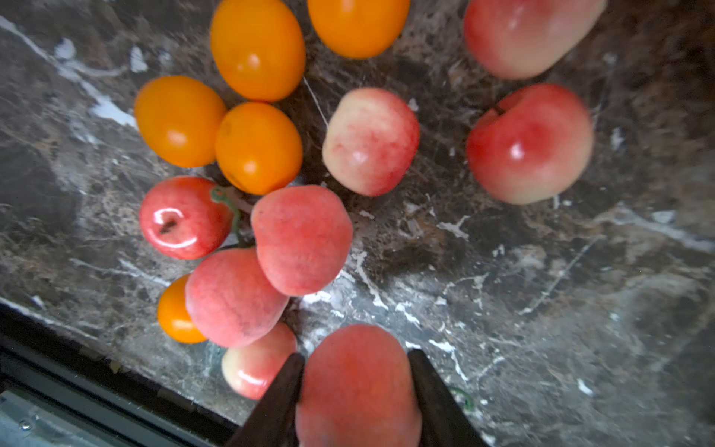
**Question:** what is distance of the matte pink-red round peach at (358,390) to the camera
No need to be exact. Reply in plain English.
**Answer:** The z-distance from the camera to the matte pink-red round peach at (358,390) is 7 cm.

